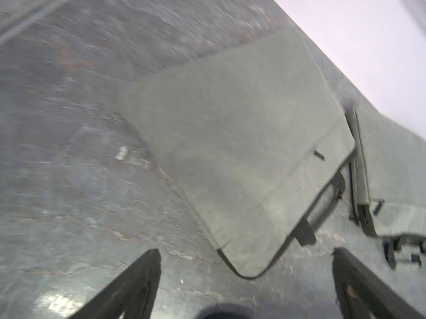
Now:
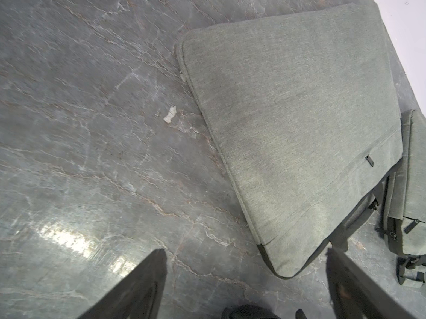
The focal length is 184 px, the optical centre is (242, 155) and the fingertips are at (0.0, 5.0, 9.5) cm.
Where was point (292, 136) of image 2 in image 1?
[231, 148]
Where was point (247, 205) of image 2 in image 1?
[199, 215]
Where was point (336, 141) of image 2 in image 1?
[277, 145]
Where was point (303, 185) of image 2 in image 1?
[251, 188]
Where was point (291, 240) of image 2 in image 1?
[249, 240]
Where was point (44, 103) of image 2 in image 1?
[10, 165]
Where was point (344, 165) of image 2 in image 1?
[290, 164]
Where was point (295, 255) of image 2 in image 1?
[256, 254]
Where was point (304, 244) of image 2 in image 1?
[265, 242]
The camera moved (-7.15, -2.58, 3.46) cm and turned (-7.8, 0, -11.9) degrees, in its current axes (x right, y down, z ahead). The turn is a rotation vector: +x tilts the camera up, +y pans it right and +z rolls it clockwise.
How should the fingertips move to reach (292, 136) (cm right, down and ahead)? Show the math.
Match in image 1: (231, 148)
Lens distortion: small
Corrected for the turn = (231, 148) rotated by (7.8, 0, 11.9) degrees = (235, 121)
Shift in x = 235 - 292 = -57 px
Pixels from centre = 235 - 242 = -7 px
Depth = (focal length * move right - pixels from centre * move ahead) / shift = (184 * (-7.15) - (-7) * 3.46) / (-57) = (-1315.6 - (-24.22)) / (-57) = -1291.38 / (-57) = 22.7 cm
Right of the camera = (x - centre x) * depth / focal length = (292 - 242) * 22.7 / 184 = 6.2 cm
Down from the camera = (y - centre y) * depth / focal length = (136 - 155) * 22.7 / 184 = -2.3 cm
Offset = (right, down, depth) - fingertips = (6.2, -2.3, 22.7) - (0.0, 5.0, 9.5) = (6.2, -7.3, 13.2) cm
Between the fingers? no
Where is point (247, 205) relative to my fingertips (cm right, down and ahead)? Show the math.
Match in image 1: (199, 215)
Lens distortion: small
Corrected for the turn = (199, 215) rotated by (7.8, 0, 11.9) degrees = (192, 179)
Shift in x = 192 - 247 = -55 px
Pixels from centre = 192 - 242 = -50 px
Depth = (focal length * move right - pixels from centre * move ahead) / shift = (184 * (-7.15) - (-50) * 3.46) / (-55) = (-1315.6 - (-173)) / (-55) = -1142.6 / (-55) = 20.8 cm
Right of the camera ~ 0.6 cm
Down from the camera ~ 5.3 cm
Offset = (right, down, depth) - fingertips = (0.6, 5.3, 20.8) - (0.0, 5.0, 9.5) = (0.6, 0.3, 11.3) cm
Between the fingers? no
